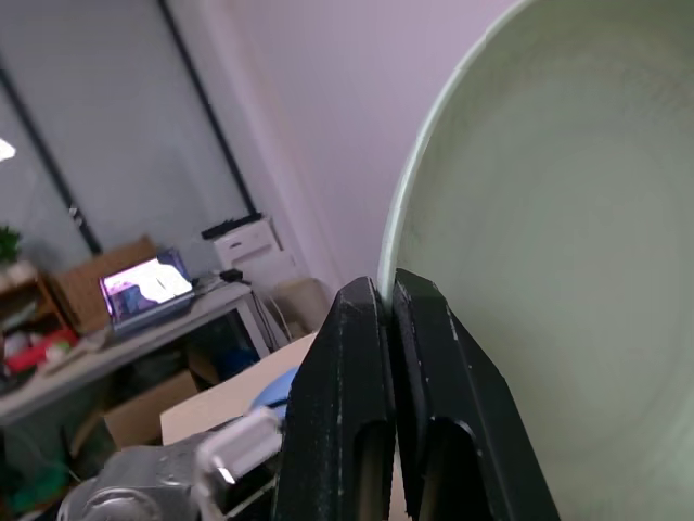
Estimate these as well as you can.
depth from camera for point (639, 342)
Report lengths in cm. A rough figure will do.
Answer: Depth: 14 cm.
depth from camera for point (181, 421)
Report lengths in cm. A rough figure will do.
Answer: Depth: 70 cm.
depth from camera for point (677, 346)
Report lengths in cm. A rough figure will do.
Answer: Depth: 14 cm.
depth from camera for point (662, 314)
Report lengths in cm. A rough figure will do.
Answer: Depth: 14 cm.
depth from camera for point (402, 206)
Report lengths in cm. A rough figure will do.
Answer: Depth: 8 cm.
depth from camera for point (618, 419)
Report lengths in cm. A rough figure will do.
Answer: Depth: 13 cm.
